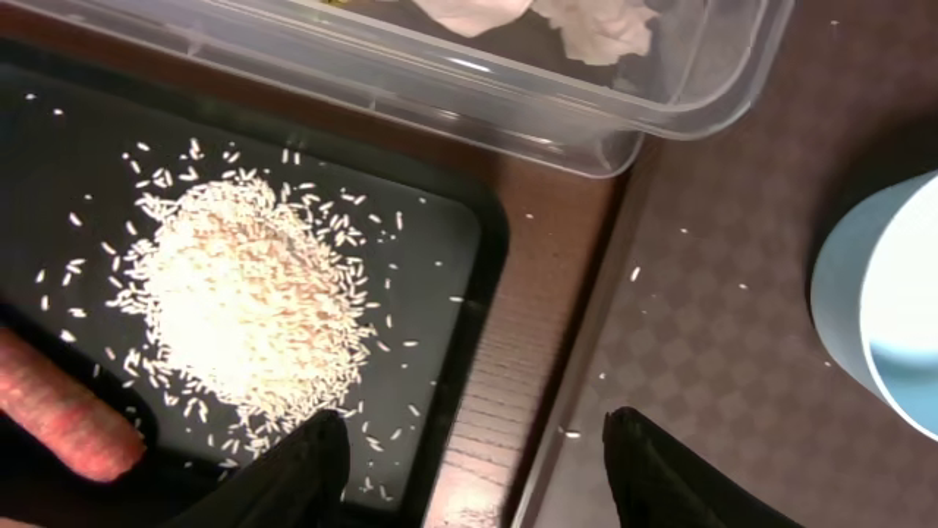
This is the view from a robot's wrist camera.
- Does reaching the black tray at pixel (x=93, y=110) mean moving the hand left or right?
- Pretty sure it's left.
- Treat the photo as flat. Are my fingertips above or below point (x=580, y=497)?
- In the photo, the fingertips are above point (x=580, y=497).
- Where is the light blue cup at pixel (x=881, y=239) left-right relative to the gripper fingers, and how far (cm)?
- Best guess: 16.2 cm right.
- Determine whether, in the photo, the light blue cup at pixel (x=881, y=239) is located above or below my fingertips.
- In the photo, the light blue cup at pixel (x=881, y=239) is above the fingertips.
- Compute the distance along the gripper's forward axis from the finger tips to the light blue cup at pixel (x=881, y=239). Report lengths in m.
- Estimated 0.101 m.
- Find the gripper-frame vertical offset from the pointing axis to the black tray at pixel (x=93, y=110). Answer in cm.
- The gripper should go 4.0 cm up.
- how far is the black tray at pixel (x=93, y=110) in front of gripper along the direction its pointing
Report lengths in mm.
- 156 mm forward.
